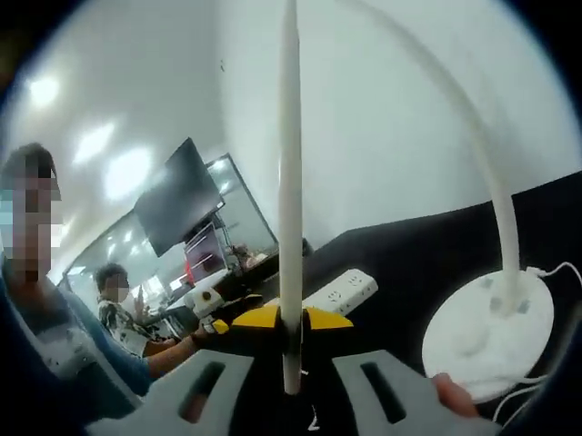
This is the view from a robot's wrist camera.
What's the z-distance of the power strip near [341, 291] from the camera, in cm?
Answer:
29.8
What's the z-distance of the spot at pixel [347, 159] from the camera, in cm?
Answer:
67.1
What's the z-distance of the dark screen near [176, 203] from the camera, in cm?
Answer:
78.9
